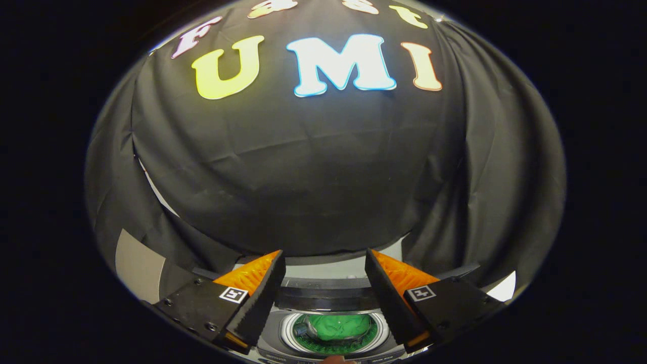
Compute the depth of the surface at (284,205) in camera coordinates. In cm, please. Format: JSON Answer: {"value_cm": 73.1}
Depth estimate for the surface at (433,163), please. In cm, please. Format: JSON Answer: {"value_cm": 68.4}
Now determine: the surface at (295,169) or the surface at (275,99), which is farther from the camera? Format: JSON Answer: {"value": "surface at (295,169)"}
